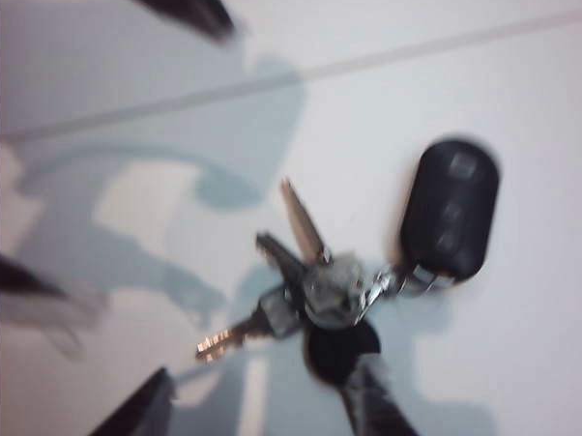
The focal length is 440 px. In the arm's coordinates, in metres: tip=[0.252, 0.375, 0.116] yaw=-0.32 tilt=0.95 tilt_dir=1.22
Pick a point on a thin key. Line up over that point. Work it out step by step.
Thin key: at (275, 319)
Going straight down, the gripper lands at: (278, 380)
Error right in the picture ≈ -0.002 m
Error up in the picture ≈ 0.023 m
Picture right, in the arm's axes = (cos(yaw), sin(yaw)) = (cos(-0.32), sin(-0.32)) = (0.949, -0.315)
Picture up, in the arm's axes = (-sin(yaw), cos(yaw)) = (0.315, 0.949)
Move = error right × picture right + error up × picture up = -0.002 × (0.949, -0.315) + 0.023 × (0.315, 0.949) = (0.005, 0.022) m
Target = tip + move = (0.252, 0.375) + (0.005, 0.022) = (0.257, 0.397) m
Length of the move = √(0.005² + 0.022²) = 0.023 m
Lined up already (within 0.02 m)? 0.023 ≥ 0.02, so no
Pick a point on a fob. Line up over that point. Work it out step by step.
Fob: at (449, 216)
Going straight down, the gripper lands at: (278, 380)
Error right in the picture ≈ 0.067 m
Error up in the picture ≈ 0.063 m
Picture right, in the arm's axes = (cos(yaw), sin(yaw)) = (cos(-0.32), sin(-0.32)) = (0.949, -0.315)
Picture up, in the arm's axes = (-sin(yaw), cos(yaw)) = (0.315, 0.949)
Move = error right × picture right + error up × picture up = 0.067 × (0.949, -0.315) + 0.063 × (0.315, 0.949) = (0.083, 0.039) m
Target = tip + move = (0.252, 0.375) + (0.083, 0.039) = (0.335, 0.414) m
Length of the move = √(0.083² + 0.039²) = 0.092 m
Lined up already (within 0.02 m)? 0.092 ≥ 0.02, so no
